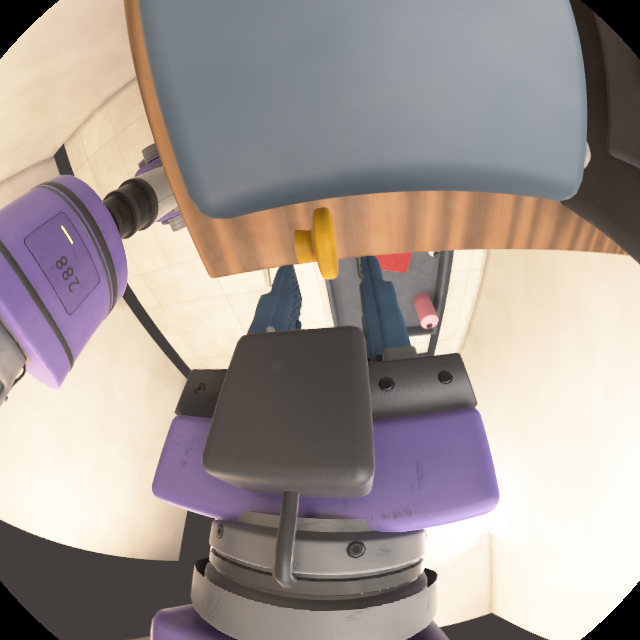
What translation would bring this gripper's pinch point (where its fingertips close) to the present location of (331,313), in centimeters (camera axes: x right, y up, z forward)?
(6.1, 1.2, 129.1)

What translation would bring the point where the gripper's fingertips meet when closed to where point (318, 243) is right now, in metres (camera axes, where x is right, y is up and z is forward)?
(-0.007, 0.021, -0.008)

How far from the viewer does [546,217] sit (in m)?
0.221

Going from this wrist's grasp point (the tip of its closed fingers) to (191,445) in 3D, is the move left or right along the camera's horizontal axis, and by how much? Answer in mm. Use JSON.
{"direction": "left", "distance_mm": 44}

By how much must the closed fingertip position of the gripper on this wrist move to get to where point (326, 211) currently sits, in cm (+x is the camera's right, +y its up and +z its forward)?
(-0.2, 4.5, -0.4)

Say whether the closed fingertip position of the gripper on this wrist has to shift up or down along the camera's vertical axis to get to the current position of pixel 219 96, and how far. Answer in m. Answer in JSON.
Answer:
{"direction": "up", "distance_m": 0.016}

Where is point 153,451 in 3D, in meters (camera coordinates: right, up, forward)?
(-1.446, -1.142, 1.610)

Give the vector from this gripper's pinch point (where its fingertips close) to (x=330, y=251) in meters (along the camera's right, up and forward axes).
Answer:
(0.000, 0.016, -0.006)

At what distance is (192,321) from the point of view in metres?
1.684

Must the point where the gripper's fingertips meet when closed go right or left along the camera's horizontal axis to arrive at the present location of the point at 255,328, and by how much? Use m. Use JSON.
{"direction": "left", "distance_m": 0.035}

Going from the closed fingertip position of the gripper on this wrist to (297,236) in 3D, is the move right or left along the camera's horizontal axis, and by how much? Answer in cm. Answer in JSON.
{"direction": "left", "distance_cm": 2.1}

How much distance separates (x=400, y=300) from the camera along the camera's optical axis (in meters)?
1.433

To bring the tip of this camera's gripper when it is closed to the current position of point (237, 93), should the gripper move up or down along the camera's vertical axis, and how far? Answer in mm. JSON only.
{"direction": "up", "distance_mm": 16}

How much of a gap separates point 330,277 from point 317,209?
0.048 meters

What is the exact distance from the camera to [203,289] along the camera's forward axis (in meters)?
1.473

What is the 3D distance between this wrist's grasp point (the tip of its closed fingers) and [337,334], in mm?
105

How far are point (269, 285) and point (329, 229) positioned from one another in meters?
0.063

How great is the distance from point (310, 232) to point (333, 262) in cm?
2.9

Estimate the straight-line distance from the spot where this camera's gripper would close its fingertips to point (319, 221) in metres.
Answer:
0.037

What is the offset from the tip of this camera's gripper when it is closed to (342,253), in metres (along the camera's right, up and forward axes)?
(0.022, 0.056, 0.143)
